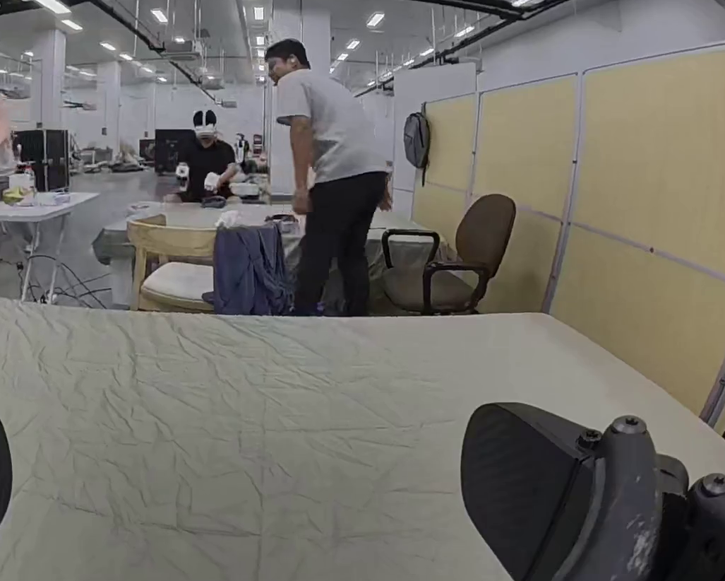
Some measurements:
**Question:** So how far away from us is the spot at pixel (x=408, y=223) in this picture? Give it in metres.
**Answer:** The camera is 2.845 metres from the spot at pixel (x=408, y=223).

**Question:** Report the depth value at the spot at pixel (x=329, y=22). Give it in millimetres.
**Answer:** That's 5835 millimetres.

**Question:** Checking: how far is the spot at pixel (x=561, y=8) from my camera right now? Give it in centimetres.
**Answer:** Somewhere near 555.8 centimetres.

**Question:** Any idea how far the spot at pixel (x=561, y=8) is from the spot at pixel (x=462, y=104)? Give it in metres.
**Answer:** 5.450 metres

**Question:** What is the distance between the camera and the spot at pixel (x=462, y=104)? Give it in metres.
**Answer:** Close to 2.641 metres.

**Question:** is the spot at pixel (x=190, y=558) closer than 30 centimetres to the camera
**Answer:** No.

